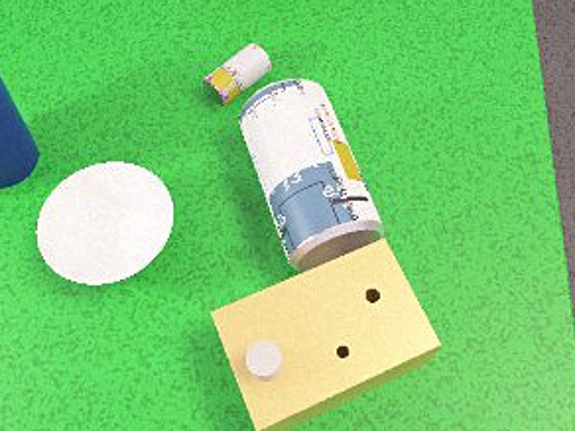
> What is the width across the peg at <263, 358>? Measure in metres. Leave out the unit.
0.019
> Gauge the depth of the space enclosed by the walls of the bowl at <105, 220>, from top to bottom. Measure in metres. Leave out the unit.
0.031
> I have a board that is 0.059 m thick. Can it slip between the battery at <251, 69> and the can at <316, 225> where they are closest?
nope
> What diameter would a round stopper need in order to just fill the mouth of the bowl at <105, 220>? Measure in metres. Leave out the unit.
0.086
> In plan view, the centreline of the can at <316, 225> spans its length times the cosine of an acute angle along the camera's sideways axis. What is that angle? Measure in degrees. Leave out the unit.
72
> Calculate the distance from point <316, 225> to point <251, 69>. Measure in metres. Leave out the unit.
0.164
